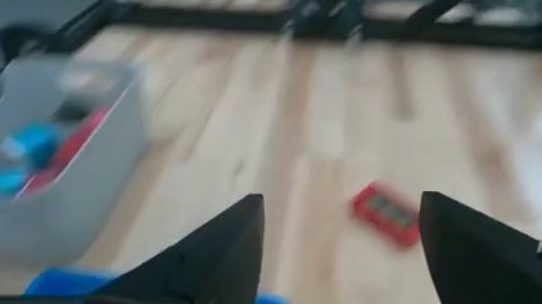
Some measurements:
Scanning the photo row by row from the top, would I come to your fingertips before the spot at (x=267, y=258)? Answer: yes
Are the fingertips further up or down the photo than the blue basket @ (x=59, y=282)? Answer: up
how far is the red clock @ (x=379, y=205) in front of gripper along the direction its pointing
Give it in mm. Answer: 230
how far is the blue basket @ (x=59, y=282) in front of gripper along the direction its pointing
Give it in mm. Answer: 105
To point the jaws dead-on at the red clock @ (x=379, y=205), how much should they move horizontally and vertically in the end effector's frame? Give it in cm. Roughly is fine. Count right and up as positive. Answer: 5, -13
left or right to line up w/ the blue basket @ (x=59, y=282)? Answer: left
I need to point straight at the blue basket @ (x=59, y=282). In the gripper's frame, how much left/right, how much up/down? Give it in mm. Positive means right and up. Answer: -159, -109
